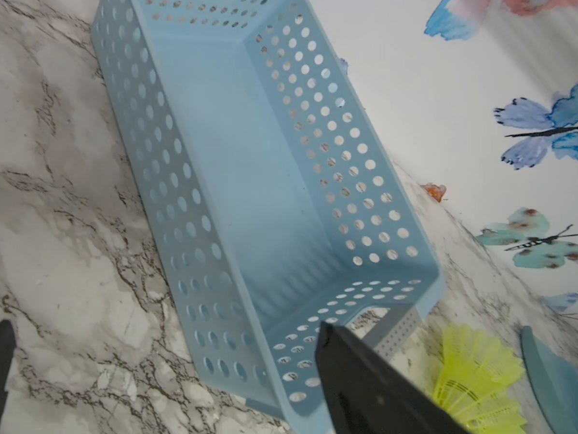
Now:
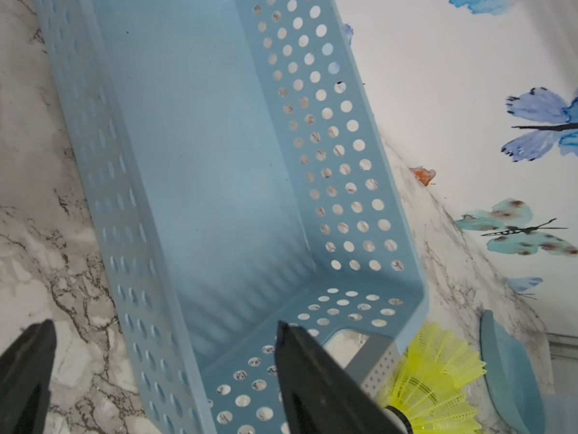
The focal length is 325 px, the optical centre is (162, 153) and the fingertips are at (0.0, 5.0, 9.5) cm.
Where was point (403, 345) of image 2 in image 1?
[424, 313]
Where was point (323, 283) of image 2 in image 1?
[348, 279]
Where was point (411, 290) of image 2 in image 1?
[427, 271]
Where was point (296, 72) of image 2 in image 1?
[302, 95]
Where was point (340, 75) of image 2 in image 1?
[338, 93]
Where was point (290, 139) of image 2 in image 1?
[303, 152]
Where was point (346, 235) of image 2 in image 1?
[363, 231]
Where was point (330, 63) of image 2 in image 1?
[329, 84]
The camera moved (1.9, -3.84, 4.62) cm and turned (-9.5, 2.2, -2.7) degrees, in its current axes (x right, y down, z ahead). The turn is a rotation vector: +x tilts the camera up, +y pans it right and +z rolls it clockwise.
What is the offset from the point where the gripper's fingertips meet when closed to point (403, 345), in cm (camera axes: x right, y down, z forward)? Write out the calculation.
Match in image 1: (424, 313)
Lens distortion: small
With the camera's turn undone = (424, 313) rotated by (9.5, -2.2, 2.7) degrees = (382, 258)
Shift in y = 258 - 345 = -87 px
Pixels from centre = 258 - 153 = 105 px
Depth = (focal length × move down - pixels from centre × move ahead) / shift = (325 × (-3.84) - 105 × 4.62) / (-87) = (-1248 - 485.1) / (-87) = -1733.1 / (-87) = 19.9 cm
Right of the camera ≈ 14.7 cm
Down from the camera ≈ 11.0 cm
Offset = (right, down, depth) - fingertips = (14.7, 11.0, 19.9) - (0.0, 5.0, 9.5) = (14.7, 6.0, 10.4) cm
Would the fingertips close on that exact spot? no
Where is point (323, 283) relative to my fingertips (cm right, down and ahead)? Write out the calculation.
Match in image 1: (348, 279)
Lens distortion: small
With the camera's turn undone = (348, 279) rotated by (9.5, -2.2, 2.7) degrees = (319, 226)
Shift in y = 226 - 283 = -57 px
Pixels from centre = 226 - 153 = 73 px
Depth = (focal length × move down - pixels from centre × move ahead) / shift = (325 × (-3.84) - 73 × 4.62) / (-57) = (-1248 - 337.26) / (-57) = -1585.26 / (-57) = 27.8 cm
Right of the camera ≈ 13.8 cm
Down from the camera ≈ 10.4 cm
Offset = (right, down, depth) - fingertips = (13.8, 10.4, 27.8) - (0.0, 5.0, 9.5) = (13.8, 5.4, 18.3) cm
Would the fingertips close on that exact spot? no
